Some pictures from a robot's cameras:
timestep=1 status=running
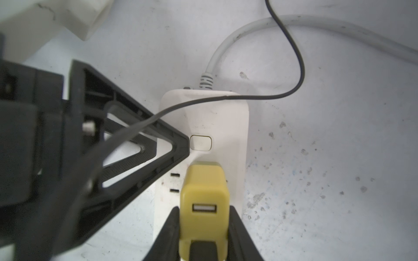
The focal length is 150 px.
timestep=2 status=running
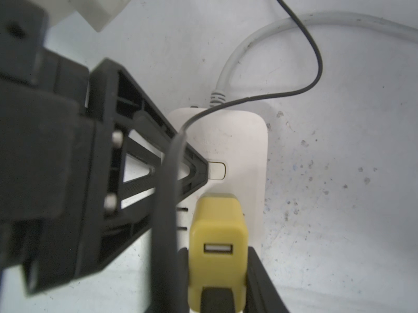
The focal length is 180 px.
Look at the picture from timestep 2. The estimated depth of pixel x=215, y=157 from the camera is 12 centimeters.
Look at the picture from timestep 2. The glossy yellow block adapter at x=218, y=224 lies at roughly 7 centimeters from the camera.
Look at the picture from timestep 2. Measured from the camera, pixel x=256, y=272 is 7 centimeters away.
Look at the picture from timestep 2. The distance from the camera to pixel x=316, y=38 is 14 centimeters.
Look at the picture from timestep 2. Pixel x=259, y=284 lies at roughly 7 centimeters from the camera.
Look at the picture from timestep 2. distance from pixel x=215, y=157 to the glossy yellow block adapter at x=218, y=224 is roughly 5 centimeters
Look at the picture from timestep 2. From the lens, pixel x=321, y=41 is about 14 centimeters away.
